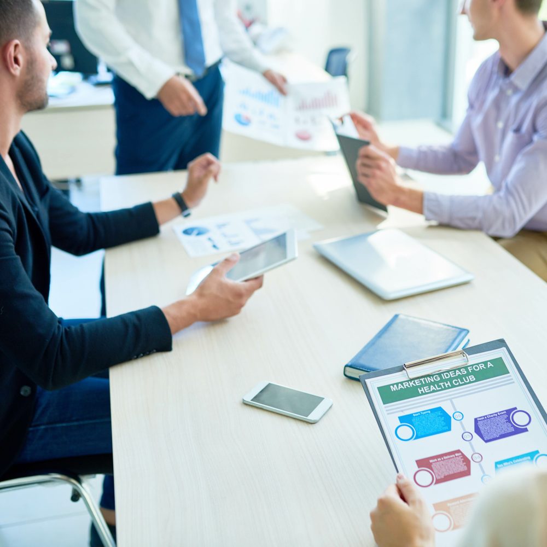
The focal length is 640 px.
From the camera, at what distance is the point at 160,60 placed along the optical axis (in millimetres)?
2174

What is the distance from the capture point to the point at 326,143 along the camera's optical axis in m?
2.08

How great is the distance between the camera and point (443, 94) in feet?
18.5

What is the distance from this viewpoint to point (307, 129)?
2094 mm

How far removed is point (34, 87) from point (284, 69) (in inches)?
122

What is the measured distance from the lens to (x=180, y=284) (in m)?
1.40

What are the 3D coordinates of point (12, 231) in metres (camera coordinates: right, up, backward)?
(-0.48, 0.08, -1.16)

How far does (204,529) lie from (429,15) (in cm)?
538

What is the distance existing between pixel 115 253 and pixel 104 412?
47 cm

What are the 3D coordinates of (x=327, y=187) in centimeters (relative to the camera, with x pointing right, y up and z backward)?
(17, 27, -197)

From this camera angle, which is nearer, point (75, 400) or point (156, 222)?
point (75, 400)

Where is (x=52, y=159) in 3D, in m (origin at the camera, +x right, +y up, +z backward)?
(-1.19, 0.61, -3.43)

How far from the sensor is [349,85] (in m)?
6.11

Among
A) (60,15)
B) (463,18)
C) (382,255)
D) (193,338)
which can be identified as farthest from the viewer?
(463,18)

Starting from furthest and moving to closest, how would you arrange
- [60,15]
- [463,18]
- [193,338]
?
[463,18], [60,15], [193,338]

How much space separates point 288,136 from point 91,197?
7.72 ft

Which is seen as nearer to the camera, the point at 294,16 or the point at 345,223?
the point at 345,223

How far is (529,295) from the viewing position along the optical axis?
49.9 inches

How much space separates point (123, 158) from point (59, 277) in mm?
1076

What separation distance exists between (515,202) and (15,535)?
1575mm

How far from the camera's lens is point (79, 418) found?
1237 mm

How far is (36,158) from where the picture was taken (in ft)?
4.91

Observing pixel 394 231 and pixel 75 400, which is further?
pixel 394 231
